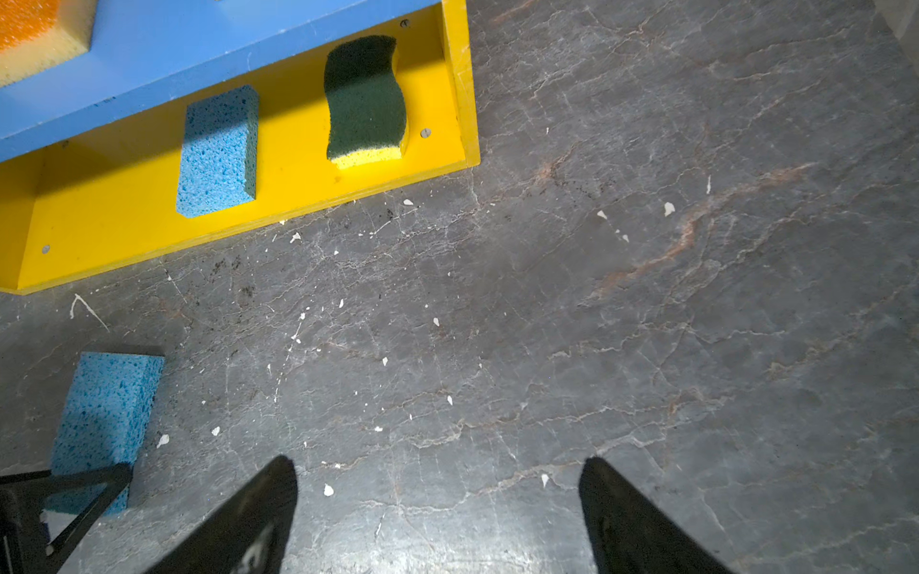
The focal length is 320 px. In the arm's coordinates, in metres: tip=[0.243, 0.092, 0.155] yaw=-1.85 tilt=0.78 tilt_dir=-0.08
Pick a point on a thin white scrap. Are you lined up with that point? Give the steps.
Thin white scrap: at (78, 297)
Going straight down, the gripper lands at: (476, 423)
Gap right in the image ≈ -0.410 m
Gap up in the image ≈ 0.112 m
Image right, in the arm's axes = (cos(yaw), sin(yaw)) = (cos(-1.85), sin(-1.85)) = (-0.276, -0.961)
Image up, in the arm's axes = (-sin(yaw), cos(yaw)) = (0.961, -0.276)
Move = gap right · image right + gap up · image up = -0.410 · (-0.276, -0.961) + 0.112 · (0.961, -0.276) = (0.221, 0.363) m
Target = tip + move = (0.243, 0.092) + (0.221, 0.363) = (0.464, 0.455) m
Distance to move = √(0.221² + 0.363²) = 0.425 m
Lined up (within 0.02 m)? 0.425 ≥ 0.02, so no
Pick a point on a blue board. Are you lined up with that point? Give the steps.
Blue board: at (167, 49)
Going straight down, the gripper lands at: (476, 423)
Gap right in the image ≈ -0.147 m
Gap up in the image ≈ 0.191 m
Image right, in the arm's axes = (cos(yaw), sin(yaw)) = (cos(-1.85), sin(-1.85)) = (-0.276, -0.961)
Image up, in the arm's axes = (-sin(yaw), cos(yaw)) = (0.961, -0.276)
Move = gap right · image right + gap up · image up = -0.147 · (-0.276, -0.961) + 0.191 · (0.961, -0.276) = (0.224, 0.089) m
Target = tip + move = (0.243, 0.092) + (0.224, 0.089) = (0.467, 0.181) m
Distance to move = √(0.224² + 0.089²) = 0.241 m
Lined up (within 0.02 m)? 0.241 ≥ 0.02, so no
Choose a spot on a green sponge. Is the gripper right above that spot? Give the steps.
Green sponge: at (365, 98)
Going straight down, the gripper lands at: (476, 423)
Gap right in the image ≈ -0.082 m
Gap up in the image ≈ 0.249 m
Image right, in the arm's axes = (cos(yaw), sin(yaw)) = (cos(-1.85), sin(-1.85)) = (-0.276, -0.961)
Image up, in the arm's axes = (-sin(yaw), cos(yaw)) = (0.961, -0.276)
Move = gap right · image right + gap up · image up = -0.082 · (-0.276, -0.961) + 0.249 · (0.961, -0.276) = (0.262, 0.010) m
Target = tip + move = (0.243, 0.092) + (0.262, 0.010) = (0.505, 0.102) m
Distance to move = √(0.262² + 0.010²) = 0.262 m
Lined up (within 0.02 m)? 0.262 ≥ 0.02, so no
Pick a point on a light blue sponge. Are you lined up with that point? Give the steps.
Light blue sponge: at (221, 118)
Going straight down, the gripper lands at: (476, 423)
Gap right in the image ≈ -0.239 m
Gap up in the image ≈ 0.267 m
Image right, in the arm's axes = (cos(yaw), sin(yaw)) = (cos(-1.85), sin(-1.85)) = (-0.276, -0.961)
Image up, in the arm's axes = (-sin(yaw), cos(yaw)) = (0.961, -0.276)
Move = gap right · image right + gap up · image up = -0.239 · (-0.276, -0.961) + 0.267 · (0.961, -0.276) = (0.323, 0.156) m
Target = tip + move = (0.243, 0.092) + (0.323, 0.156) = (0.566, 0.248) m
Distance to move = √(0.323² + 0.156²) = 0.359 m
Lined up (within 0.02 m)? 0.359 ≥ 0.02, so no
